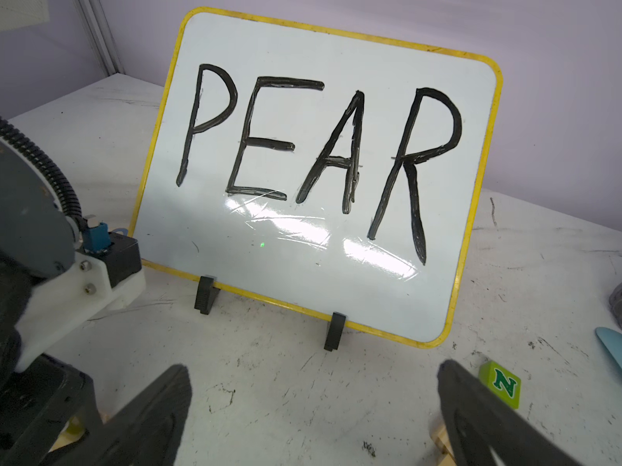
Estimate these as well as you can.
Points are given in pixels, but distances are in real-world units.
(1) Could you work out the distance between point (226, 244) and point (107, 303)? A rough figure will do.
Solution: That's roughly 114 millimeters.
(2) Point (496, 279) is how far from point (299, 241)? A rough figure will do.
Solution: About 284 millimeters, straight-line.
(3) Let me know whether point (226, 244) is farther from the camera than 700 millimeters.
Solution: No.
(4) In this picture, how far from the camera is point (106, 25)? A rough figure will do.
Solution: It's about 564 millimeters away.
